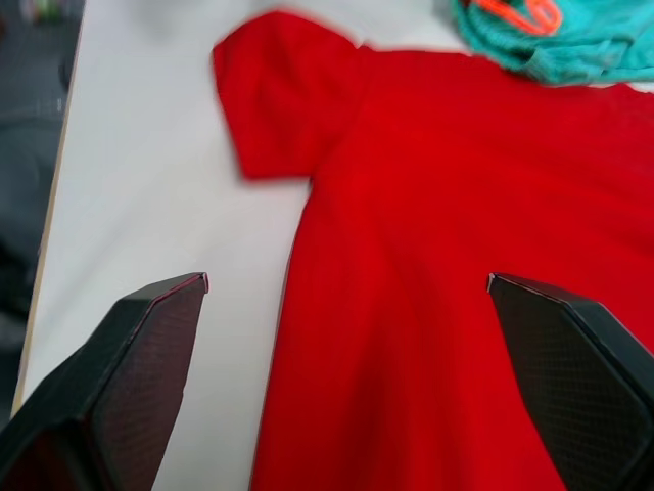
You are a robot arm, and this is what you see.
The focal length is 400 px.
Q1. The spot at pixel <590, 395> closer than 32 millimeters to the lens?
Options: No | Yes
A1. No

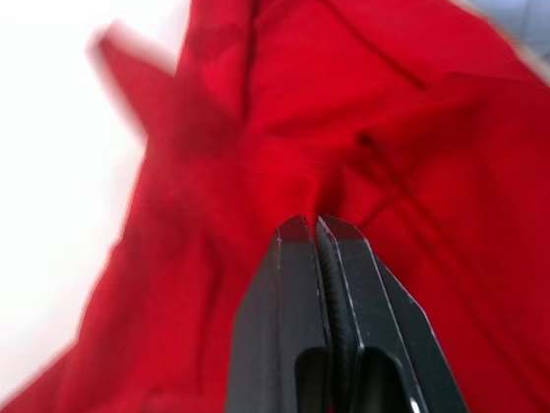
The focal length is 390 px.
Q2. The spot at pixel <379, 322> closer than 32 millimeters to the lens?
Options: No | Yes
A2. No

